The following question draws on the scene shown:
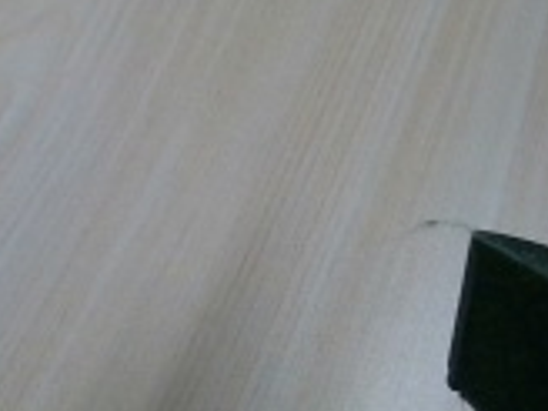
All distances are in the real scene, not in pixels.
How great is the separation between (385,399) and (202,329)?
42mm

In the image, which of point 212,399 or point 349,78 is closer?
point 212,399

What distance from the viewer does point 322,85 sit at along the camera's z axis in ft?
0.676

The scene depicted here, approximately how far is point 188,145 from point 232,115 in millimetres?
15

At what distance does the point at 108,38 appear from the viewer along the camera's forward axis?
19.7 cm

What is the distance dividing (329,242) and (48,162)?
7.1 centimetres

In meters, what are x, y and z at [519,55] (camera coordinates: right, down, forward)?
(0.068, -0.043, 0.229)

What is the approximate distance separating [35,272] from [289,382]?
62 mm

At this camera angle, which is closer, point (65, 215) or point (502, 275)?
point (502, 275)

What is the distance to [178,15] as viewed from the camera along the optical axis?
20.7 cm

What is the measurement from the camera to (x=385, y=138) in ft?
0.663

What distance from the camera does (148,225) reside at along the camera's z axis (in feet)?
0.564

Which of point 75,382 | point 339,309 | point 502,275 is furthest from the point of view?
point 339,309

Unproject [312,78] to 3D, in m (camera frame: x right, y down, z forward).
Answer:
(0.009, -0.035, 0.207)

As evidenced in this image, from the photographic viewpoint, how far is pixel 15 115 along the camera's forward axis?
0.582ft

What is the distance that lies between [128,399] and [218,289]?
0.033 m

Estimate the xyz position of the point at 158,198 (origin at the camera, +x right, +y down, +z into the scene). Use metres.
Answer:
(-0.028, -0.002, 0.176)

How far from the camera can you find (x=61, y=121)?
18.0 centimetres

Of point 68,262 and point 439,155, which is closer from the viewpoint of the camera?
point 68,262

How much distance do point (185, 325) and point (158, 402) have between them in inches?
0.73

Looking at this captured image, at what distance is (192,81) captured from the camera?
19.6cm

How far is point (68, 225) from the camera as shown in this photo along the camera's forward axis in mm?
166

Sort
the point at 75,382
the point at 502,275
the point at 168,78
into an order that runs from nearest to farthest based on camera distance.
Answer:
the point at 502,275
the point at 75,382
the point at 168,78
